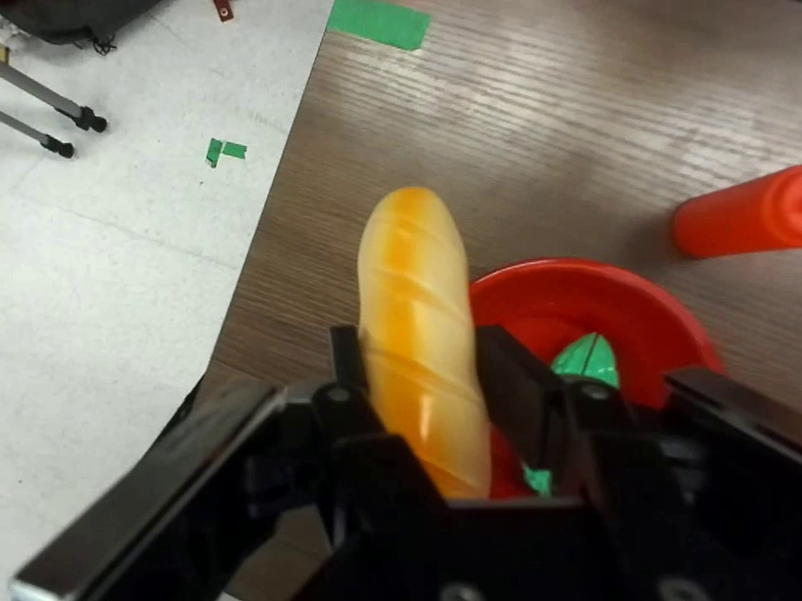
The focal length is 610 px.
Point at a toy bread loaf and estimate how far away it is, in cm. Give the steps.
Location: (415, 322)
Opposite edges: (362, 354), (474, 339)
Apparent span = √((474 - 362)² + (354 - 339)²) = 113 px
True span ≈ 2.9 cm
Distance = focal length × true span / apparent span = 610 × 2.9 / 113 = 15.7 cm
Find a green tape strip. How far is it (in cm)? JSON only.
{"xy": [382, 26], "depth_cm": 38.0}
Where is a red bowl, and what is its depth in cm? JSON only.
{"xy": [556, 299], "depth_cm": 33.6}
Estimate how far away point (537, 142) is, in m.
0.366
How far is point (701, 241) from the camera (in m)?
0.327
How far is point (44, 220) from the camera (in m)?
1.232
